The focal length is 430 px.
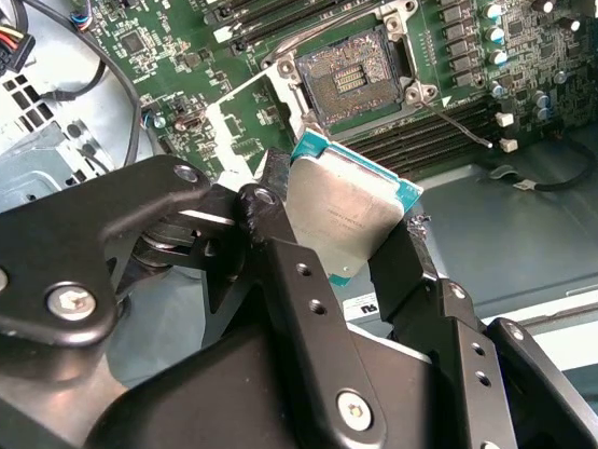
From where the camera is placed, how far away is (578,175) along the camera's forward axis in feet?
0.85

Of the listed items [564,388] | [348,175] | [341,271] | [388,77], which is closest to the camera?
[564,388]

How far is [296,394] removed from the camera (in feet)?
0.22

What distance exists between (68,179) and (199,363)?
209 mm

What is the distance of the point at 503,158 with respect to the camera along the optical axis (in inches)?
11.91

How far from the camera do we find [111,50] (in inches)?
10.88

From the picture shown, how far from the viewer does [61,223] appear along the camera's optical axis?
76 millimetres

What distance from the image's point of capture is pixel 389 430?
0.07 m

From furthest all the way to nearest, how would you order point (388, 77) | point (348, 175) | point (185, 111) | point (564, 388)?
point (185, 111) > point (388, 77) > point (348, 175) > point (564, 388)

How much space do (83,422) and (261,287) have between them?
4.0 cm

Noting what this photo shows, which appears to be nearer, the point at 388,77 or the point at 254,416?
the point at 254,416

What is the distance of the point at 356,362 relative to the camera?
72 millimetres

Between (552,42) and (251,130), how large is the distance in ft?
0.67

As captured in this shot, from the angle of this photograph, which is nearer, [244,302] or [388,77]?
[244,302]

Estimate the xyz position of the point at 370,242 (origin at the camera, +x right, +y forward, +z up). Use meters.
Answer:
(0.025, 0.149, -0.006)

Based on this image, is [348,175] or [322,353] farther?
[348,175]

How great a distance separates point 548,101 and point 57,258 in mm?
310

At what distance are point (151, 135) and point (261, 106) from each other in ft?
0.28

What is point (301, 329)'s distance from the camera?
0.240 ft

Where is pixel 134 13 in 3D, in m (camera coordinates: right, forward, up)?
(-0.101, 0.264, 0.130)

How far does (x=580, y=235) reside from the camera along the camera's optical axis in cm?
22.7

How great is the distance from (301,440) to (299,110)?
0.816 ft

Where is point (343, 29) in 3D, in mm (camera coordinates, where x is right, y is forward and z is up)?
(27, 262, 120)
